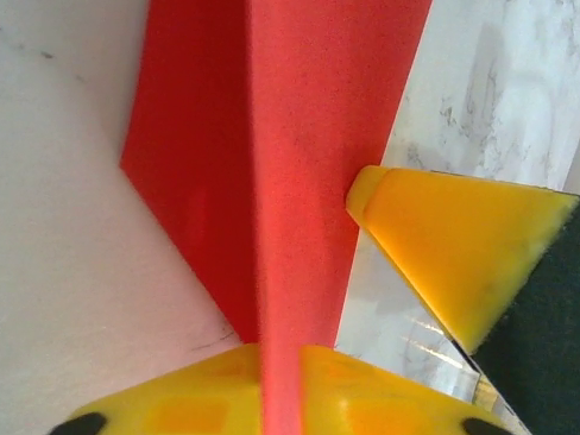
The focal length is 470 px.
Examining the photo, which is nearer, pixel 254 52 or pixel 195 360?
pixel 254 52

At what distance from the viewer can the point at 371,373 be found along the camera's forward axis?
2.97 inches

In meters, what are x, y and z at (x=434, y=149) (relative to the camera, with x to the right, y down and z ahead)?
(0.060, -0.028, 0.195)

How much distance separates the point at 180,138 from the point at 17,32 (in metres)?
0.030

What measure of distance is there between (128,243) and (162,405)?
32mm

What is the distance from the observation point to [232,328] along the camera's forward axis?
0.118 m

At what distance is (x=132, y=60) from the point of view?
0.077 meters

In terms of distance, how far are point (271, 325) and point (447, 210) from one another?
0.053 m

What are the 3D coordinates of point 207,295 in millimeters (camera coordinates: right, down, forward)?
(-19, 18, 108)

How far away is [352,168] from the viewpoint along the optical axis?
0.135 m

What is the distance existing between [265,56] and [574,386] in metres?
0.087

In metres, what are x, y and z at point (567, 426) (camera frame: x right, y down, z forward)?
(0.053, 0.040, 0.088)

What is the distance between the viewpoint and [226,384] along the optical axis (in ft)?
0.235

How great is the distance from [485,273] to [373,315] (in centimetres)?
10.9

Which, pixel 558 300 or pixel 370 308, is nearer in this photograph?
pixel 558 300

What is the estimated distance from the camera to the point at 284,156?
10.7 centimetres

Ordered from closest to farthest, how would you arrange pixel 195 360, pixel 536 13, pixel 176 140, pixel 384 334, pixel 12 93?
pixel 12 93 → pixel 176 140 → pixel 195 360 → pixel 384 334 → pixel 536 13

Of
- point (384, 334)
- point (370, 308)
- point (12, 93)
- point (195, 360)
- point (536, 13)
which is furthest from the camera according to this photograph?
point (536, 13)

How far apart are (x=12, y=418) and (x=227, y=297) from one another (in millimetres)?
49

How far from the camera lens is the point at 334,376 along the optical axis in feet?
0.246

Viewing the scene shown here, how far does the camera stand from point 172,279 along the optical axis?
9.8cm

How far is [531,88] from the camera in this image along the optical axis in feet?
0.979

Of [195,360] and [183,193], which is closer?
[183,193]
